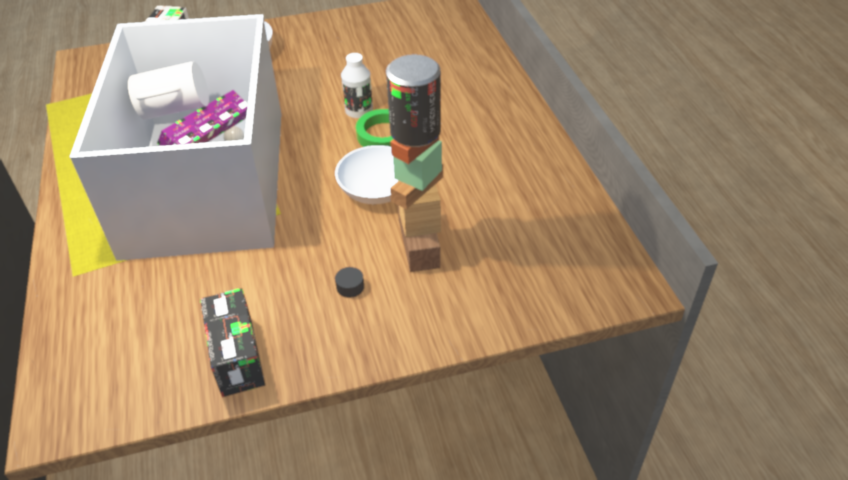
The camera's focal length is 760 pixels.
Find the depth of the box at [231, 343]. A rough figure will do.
1.0 metres
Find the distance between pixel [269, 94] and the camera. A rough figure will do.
1.4 metres
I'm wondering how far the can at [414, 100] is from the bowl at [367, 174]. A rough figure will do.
0.4 metres
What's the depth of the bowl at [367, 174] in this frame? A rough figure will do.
1.4 metres
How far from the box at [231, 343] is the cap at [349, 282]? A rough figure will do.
0.2 metres
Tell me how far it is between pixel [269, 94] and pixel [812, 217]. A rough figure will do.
1.7 metres
